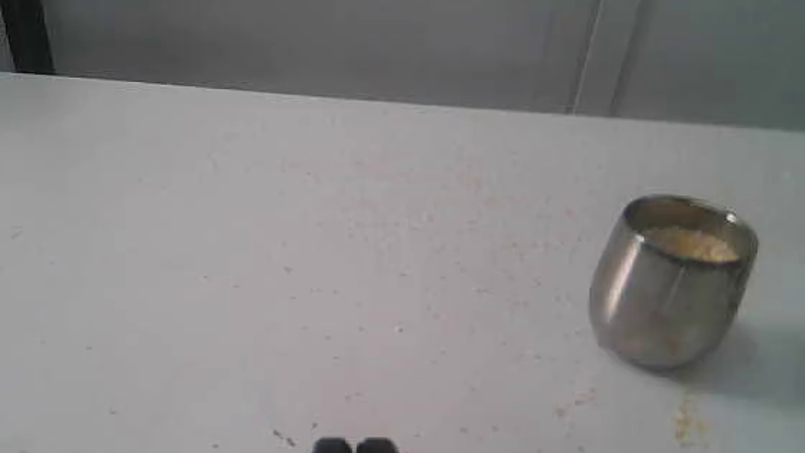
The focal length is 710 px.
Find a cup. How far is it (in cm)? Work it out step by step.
Location: (672, 282)
Edges: (638, 367), (699, 201)
Size in the image = sqrt((699 - 638)^2 + (367 - 201)^2) = 177 px
Physical size: about 9.6 cm
Depth = focal length * physical size / size in the image = 710 * 9.6 / 177 = 38.5 cm
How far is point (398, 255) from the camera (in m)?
0.471
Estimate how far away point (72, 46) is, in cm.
105.9
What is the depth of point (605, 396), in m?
0.370
